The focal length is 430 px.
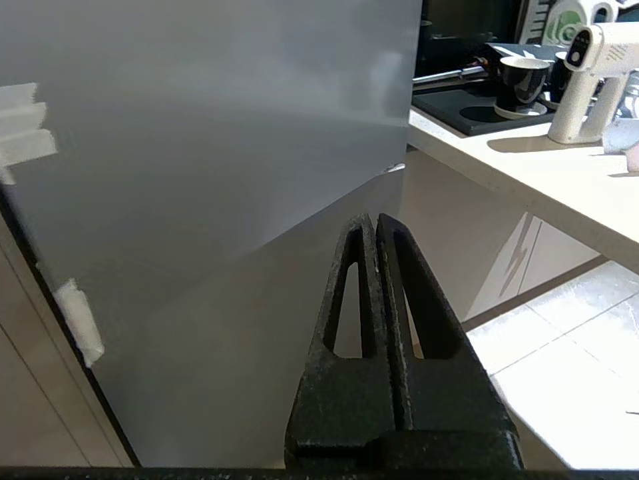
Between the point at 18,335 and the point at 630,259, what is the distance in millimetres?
913

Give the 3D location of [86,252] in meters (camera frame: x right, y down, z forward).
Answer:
(-0.324, 0.017, 0.612)

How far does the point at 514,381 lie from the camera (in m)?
1.298

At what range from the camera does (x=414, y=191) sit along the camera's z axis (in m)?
0.957

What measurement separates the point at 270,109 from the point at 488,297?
103.9cm

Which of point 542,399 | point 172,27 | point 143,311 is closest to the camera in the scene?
point 172,27

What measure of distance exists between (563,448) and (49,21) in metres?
1.417

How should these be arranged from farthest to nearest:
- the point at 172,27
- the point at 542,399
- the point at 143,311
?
the point at 542,399 → the point at 143,311 → the point at 172,27

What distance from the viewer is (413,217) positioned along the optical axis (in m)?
0.997

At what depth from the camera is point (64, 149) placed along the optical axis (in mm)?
534

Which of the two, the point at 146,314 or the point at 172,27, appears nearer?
the point at 172,27

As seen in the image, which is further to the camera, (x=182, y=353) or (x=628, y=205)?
(x=182, y=353)

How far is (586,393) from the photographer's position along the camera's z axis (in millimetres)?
1262

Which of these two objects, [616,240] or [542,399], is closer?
[616,240]

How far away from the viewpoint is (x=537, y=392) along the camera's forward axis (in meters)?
1.269

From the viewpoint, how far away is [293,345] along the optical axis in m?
0.917

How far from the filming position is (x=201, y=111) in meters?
0.586

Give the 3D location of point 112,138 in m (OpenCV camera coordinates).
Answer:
(-0.259, -0.128, 0.552)

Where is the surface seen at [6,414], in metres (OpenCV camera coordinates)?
(-0.558, 0.311, 0.787)

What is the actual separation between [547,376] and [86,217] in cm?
133.0

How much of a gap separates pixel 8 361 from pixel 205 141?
0.511m

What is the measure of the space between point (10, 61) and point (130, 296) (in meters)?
0.348

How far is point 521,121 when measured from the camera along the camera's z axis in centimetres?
80.7
